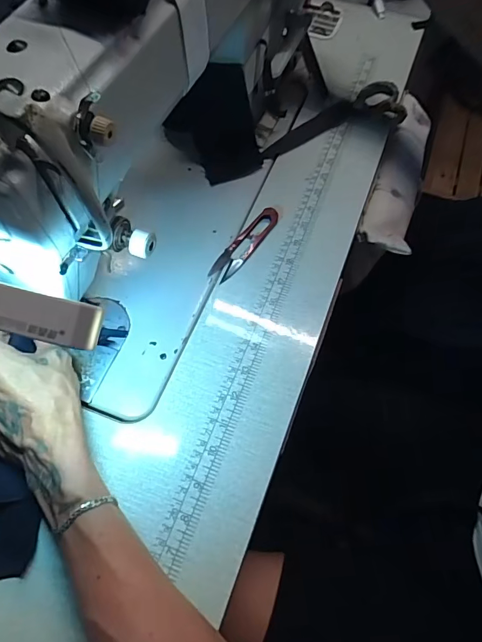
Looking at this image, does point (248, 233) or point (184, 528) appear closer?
point (184, 528)

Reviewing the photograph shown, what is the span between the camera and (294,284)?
16.89 inches

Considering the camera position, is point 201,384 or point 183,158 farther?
point 183,158

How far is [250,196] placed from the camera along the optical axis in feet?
1.575

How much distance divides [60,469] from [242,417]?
0.480 feet

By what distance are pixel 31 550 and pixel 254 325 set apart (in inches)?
10.00

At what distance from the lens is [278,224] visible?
18.18 inches

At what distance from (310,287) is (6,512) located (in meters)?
0.322

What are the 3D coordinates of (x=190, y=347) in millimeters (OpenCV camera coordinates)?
(-47, 25, 398)

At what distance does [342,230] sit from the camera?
1.532 feet

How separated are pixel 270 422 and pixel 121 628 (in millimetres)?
179

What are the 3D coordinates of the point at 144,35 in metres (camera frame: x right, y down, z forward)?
(-0.059, -0.175, 0.266)

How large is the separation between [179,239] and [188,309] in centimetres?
8.4

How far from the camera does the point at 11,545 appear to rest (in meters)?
0.319

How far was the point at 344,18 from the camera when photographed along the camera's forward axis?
0.632 meters

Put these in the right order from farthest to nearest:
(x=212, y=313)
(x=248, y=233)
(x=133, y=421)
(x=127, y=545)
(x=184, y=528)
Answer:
(x=248, y=233), (x=212, y=313), (x=133, y=421), (x=184, y=528), (x=127, y=545)

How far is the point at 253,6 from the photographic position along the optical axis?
0.398m

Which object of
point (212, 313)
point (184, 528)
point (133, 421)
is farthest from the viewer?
point (212, 313)

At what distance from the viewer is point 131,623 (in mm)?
242

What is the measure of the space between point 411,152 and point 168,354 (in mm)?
412

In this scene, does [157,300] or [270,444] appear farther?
[157,300]

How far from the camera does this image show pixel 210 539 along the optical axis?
1.066ft

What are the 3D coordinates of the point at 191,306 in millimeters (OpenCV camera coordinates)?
(-48, -14, 415)
